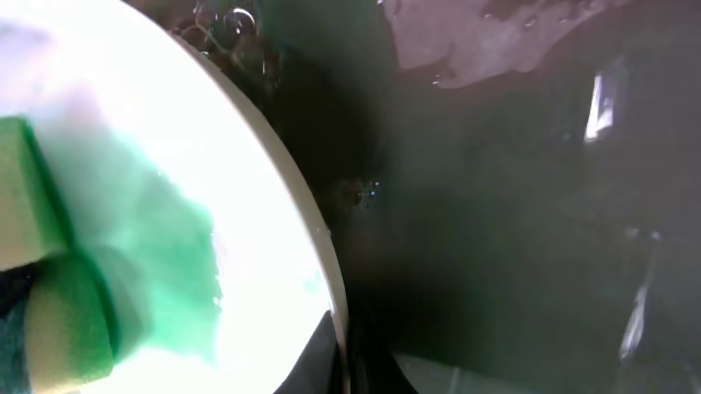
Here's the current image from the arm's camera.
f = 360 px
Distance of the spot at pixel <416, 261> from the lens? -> approximately 0.089 m
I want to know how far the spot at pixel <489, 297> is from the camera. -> approximately 0.083 m
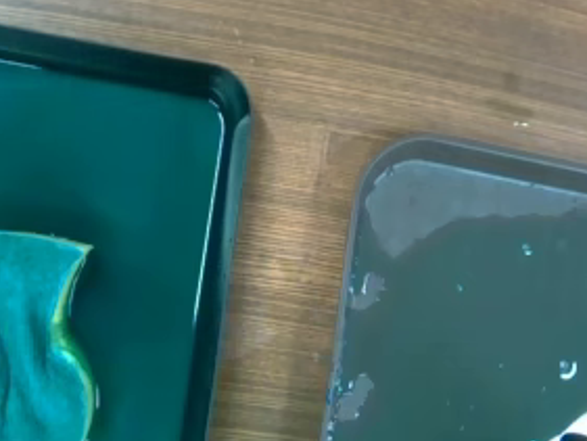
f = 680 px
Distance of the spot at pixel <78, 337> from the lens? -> approximately 0.364 m
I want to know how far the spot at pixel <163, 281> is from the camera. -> approximately 0.380 m
